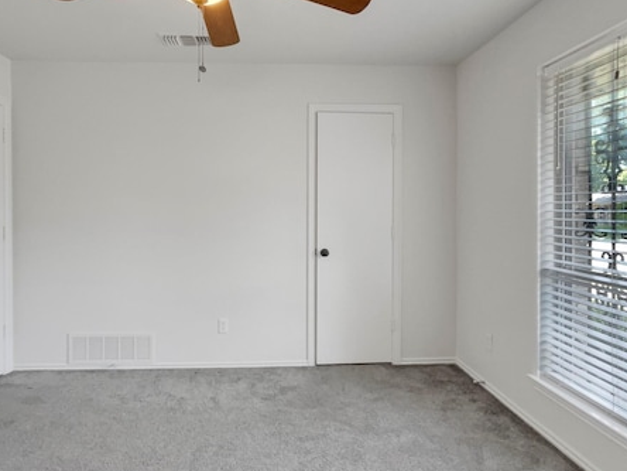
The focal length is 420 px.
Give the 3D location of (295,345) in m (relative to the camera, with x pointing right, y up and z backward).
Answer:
(-0.15, -0.93, -3.46)

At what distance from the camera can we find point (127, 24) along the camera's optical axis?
8.88ft

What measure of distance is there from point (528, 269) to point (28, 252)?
12.0 ft

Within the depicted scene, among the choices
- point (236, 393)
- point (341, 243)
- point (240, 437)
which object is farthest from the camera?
point (341, 243)

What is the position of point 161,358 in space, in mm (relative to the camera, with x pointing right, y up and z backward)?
(-1250, -1013, -3346)

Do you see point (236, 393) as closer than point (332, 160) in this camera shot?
Yes

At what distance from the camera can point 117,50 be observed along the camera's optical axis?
3.10 metres

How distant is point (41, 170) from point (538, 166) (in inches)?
140

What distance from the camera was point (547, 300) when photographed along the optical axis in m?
2.49

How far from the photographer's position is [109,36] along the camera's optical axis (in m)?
2.86

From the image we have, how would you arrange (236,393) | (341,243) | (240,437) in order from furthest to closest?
(341,243)
(236,393)
(240,437)

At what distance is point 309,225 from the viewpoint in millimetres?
3468

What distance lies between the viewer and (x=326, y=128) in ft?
11.4

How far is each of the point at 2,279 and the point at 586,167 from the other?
12.9 ft

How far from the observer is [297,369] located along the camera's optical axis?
3.37 m

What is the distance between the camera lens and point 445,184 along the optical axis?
11.8ft

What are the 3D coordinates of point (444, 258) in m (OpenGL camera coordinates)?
(1.10, -0.20, -3.60)

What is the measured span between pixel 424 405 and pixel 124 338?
2.35 m

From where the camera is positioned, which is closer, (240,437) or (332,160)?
(240,437)

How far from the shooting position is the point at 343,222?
3.49 m

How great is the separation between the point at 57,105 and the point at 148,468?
2822mm

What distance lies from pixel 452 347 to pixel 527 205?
1.50m

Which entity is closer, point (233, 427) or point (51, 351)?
point (233, 427)
